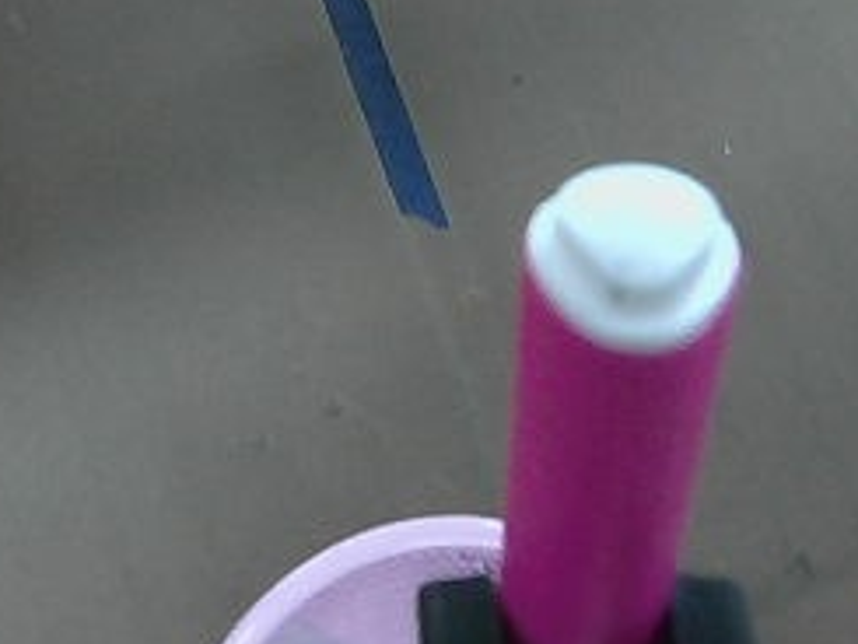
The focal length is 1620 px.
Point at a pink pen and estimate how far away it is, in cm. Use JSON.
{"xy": [628, 253], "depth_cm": 11.0}
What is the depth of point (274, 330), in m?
0.370
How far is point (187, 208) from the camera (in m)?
0.374
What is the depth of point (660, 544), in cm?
13.0
